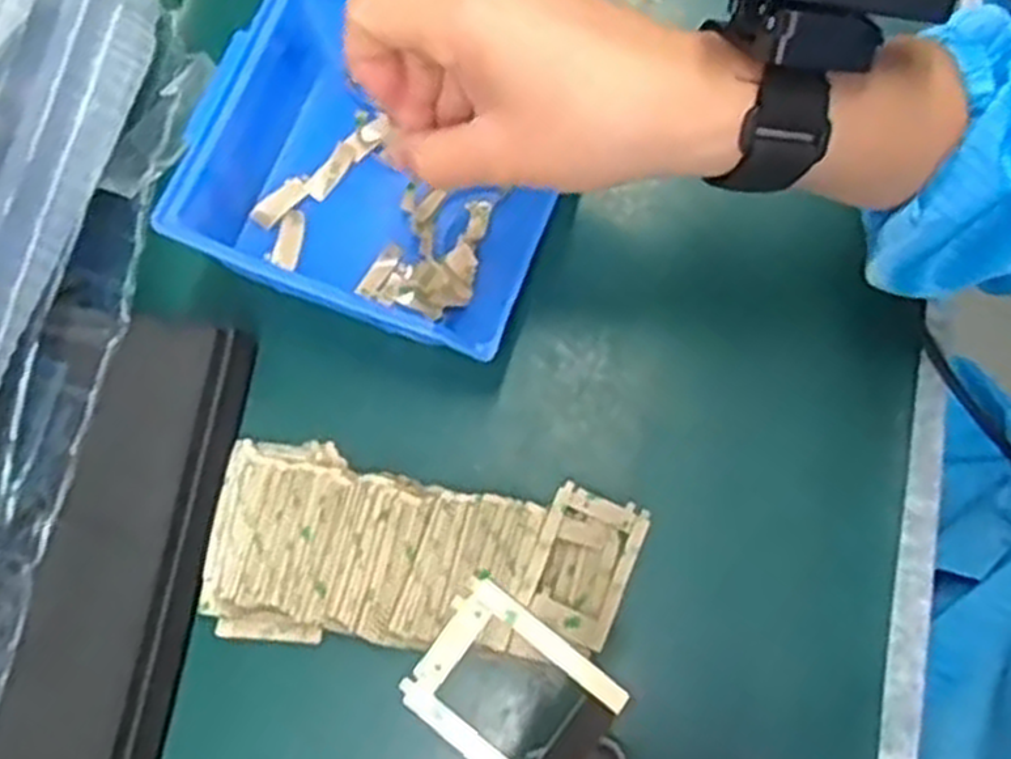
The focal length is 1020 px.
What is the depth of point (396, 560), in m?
0.377
